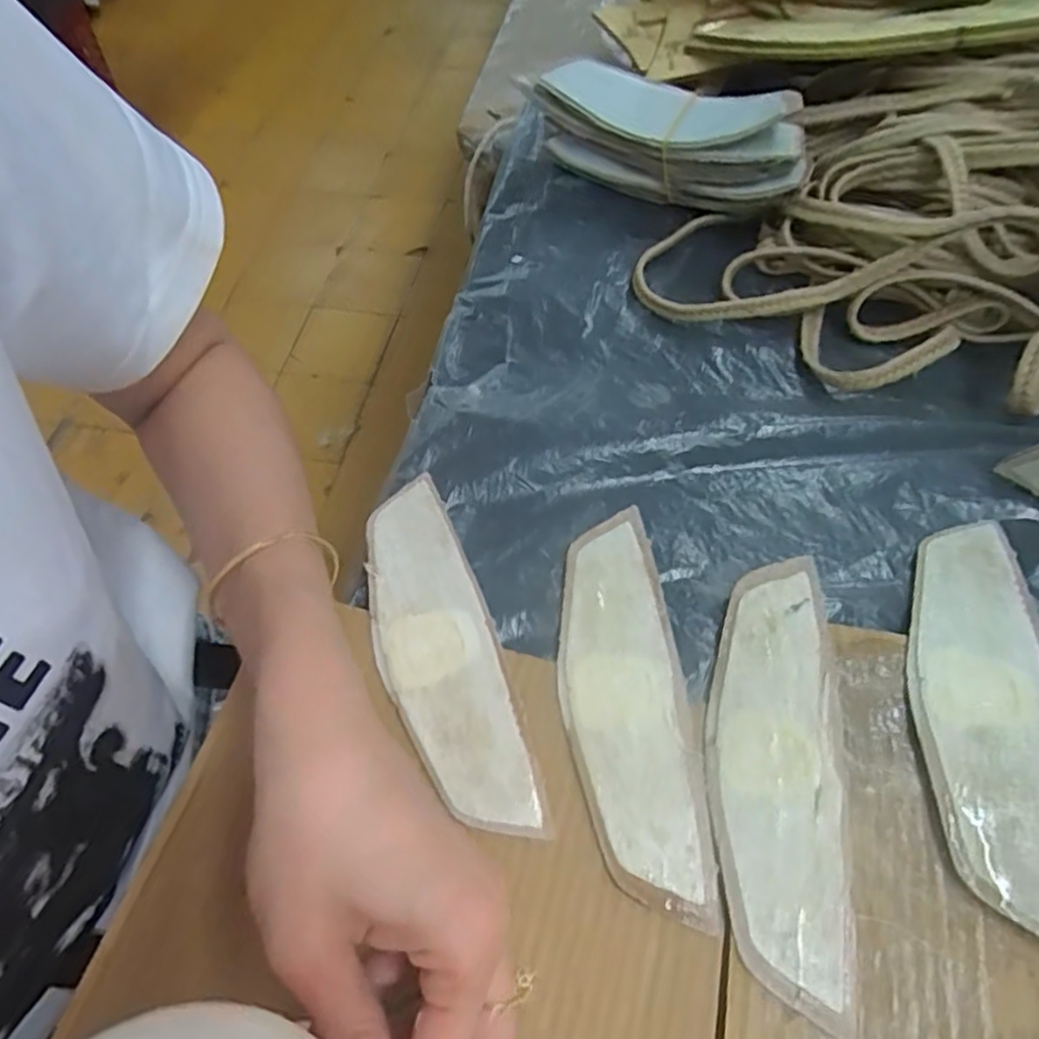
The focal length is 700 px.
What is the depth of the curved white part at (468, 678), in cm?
31.5
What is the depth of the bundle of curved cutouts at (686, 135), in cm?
44.5
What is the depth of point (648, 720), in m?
0.296
